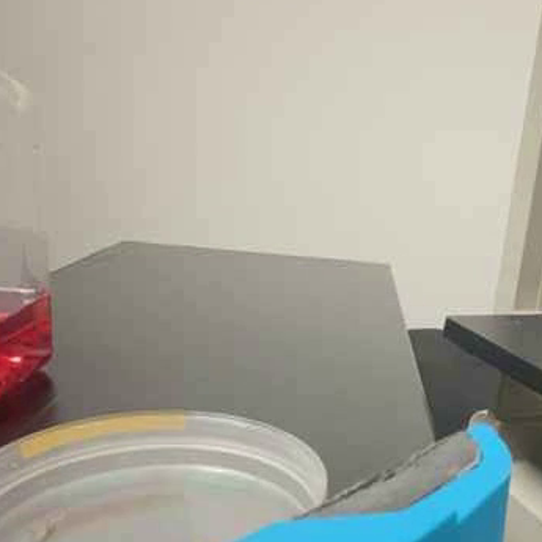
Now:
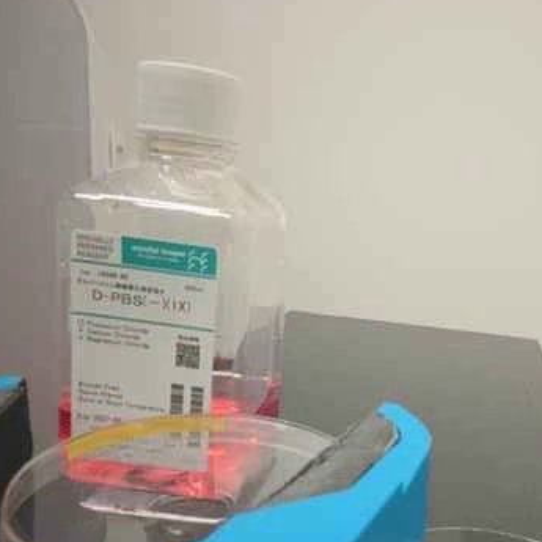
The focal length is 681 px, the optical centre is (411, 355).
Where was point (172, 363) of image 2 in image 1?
out of view
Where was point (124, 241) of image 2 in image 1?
out of view
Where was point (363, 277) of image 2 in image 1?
[221, 212]
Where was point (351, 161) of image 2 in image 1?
[197, 84]
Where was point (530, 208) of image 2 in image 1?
[391, 136]
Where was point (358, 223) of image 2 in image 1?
[211, 154]
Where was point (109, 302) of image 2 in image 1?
out of view
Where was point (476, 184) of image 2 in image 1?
[334, 111]
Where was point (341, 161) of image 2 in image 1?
[186, 84]
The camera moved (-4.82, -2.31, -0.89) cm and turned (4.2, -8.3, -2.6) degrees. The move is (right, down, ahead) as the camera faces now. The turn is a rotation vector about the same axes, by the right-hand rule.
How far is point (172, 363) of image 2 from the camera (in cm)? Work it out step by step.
In image 1: out of view, so can't triangulate
Depth by eye ≈ 26.4 cm
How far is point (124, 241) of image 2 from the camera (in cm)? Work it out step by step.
In image 1: out of view, so can't triangulate
Depth by eye ≈ 25.4 cm
